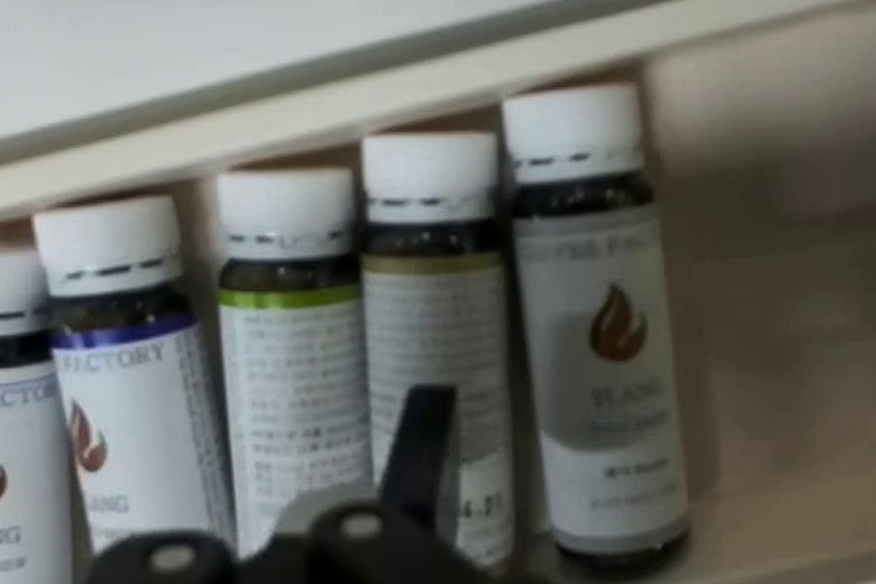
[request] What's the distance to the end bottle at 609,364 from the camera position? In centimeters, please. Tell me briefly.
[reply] From the viewpoint of this photo, the end bottle at 609,364 is 17 cm away.
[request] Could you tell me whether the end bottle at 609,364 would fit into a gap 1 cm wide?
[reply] Nope.
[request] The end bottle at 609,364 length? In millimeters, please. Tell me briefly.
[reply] The estimated length of the end bottle at 609,364 is 79 mm.
